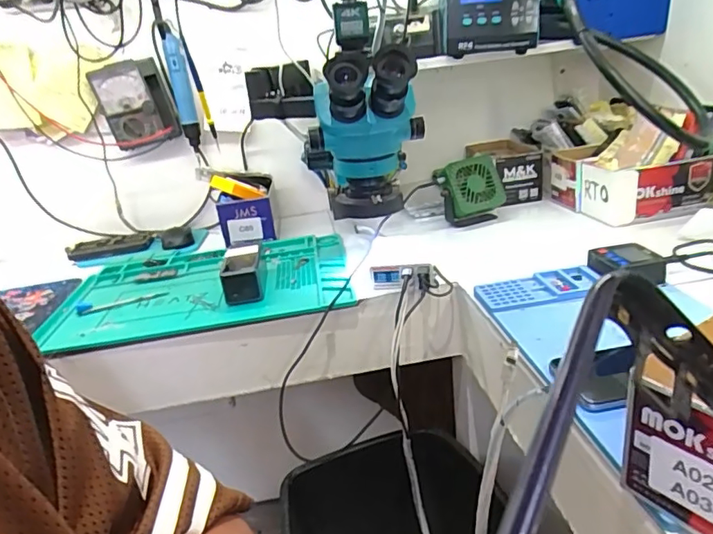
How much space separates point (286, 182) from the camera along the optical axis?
1.114 meters

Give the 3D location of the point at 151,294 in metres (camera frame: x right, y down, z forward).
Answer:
(-0.310, 0.041, 0.809)

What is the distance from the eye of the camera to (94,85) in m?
0.910

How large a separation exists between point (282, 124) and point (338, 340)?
438 millimetres

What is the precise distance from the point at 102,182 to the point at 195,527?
850 millimetres

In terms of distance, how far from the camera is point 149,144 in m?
0.980

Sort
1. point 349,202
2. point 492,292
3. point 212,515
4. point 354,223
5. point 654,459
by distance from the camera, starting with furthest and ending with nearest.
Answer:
point 354,223 → point 349,202 → point 492,292 → point 654,459 → point 212,515

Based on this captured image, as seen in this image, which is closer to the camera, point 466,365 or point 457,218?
point 466,365

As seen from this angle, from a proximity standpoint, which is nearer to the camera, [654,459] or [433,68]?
[654,459]

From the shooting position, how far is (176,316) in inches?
29.08

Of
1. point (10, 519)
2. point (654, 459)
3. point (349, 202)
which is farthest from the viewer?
point (349, 202)

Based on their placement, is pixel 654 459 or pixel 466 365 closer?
pixel 654 459

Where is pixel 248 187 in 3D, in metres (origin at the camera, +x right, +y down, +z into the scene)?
(-0.189, -0.138, 0.932)

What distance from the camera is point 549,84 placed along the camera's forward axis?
1007mm

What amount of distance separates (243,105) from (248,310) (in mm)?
421

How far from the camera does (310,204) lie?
114.5cm

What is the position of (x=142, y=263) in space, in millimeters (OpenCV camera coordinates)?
(-369, -7, 922)

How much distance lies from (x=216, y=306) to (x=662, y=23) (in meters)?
0.957

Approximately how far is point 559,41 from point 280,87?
0.485m

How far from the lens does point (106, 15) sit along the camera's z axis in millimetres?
839

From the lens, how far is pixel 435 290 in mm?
720

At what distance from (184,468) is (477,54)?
2.675ft

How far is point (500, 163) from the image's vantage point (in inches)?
39.44
